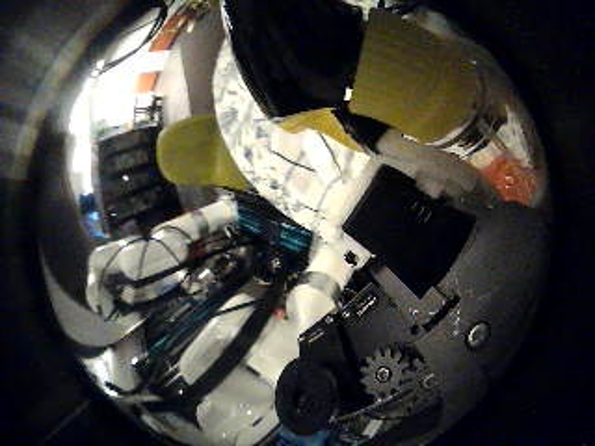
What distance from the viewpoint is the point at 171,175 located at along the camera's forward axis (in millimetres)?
662

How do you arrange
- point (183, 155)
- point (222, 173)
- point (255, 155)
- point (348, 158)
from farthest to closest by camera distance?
1. point (222, 173)
2. point (183, 155)
3. point (255, 155)
4. point (348, 158)

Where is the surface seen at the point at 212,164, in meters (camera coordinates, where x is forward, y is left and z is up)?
(0.847, 0.581, 0.386)

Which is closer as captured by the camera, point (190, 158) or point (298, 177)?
point (298, 177)

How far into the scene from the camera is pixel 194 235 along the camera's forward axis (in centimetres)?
41.3

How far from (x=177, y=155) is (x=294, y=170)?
2.921ft

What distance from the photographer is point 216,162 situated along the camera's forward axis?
2.827 feet

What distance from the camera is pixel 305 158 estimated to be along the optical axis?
0.622 feet

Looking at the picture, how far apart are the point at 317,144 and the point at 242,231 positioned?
1.666 ft

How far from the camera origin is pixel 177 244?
325mm

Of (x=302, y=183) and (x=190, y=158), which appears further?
(x=190, y=158)

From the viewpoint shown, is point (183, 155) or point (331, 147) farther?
point (183, 155)

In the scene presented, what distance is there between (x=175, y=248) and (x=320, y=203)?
0.405 m

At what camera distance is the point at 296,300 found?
243 millimetres

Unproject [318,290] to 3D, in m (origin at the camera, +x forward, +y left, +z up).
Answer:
(0.250, -0.041, -0.134)

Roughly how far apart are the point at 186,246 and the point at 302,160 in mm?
409

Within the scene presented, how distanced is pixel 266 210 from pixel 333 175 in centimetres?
33.0

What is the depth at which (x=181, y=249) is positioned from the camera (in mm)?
329

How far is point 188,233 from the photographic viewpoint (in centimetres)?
39.2

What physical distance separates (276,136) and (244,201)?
351mm

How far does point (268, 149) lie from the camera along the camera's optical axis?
0.304 meters

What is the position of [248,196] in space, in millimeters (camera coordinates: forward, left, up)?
(489, 176, 87)

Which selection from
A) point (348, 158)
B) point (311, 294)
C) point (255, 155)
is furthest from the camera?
point (255, 155)
